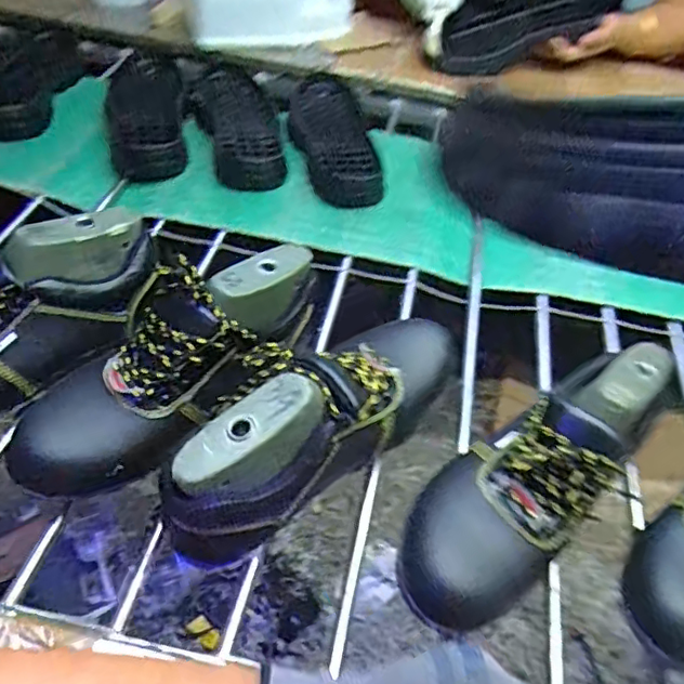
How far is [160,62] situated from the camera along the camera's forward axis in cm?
92.3

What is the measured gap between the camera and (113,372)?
439 mm

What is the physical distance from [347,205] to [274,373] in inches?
14.75

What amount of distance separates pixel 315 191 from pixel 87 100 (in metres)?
0.331

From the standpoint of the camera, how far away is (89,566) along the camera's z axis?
2.095 ft

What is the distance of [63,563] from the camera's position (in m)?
0.659

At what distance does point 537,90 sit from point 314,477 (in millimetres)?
830

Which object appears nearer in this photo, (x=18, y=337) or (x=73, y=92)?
(x=18, y=337)

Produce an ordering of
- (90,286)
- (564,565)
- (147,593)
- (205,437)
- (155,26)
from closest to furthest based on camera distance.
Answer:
(205,437) → (90,286) → (147,593) → (564,565) → (155,26)

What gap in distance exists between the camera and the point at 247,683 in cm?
29.7

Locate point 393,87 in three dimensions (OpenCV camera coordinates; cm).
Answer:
(6.7, -33.4, 82.4)

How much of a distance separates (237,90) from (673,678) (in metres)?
0.904

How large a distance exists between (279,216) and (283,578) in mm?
390

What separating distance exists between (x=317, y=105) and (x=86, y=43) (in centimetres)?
38.0

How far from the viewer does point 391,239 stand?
28.41 inches

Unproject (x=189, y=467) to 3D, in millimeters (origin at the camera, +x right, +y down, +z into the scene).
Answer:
(-88, 72, 363)

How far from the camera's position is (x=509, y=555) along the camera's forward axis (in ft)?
1.346

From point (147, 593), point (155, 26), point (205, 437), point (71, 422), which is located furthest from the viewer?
point (155, 26)

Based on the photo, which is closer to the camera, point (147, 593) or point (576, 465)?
point (576, 465)

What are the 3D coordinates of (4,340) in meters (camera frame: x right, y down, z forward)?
(-0.248, -0.001, 0.463)

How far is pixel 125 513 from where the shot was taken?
0.667 metres

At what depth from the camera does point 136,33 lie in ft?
3.141

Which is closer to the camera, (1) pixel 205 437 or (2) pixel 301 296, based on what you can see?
(1) pixel 205 437
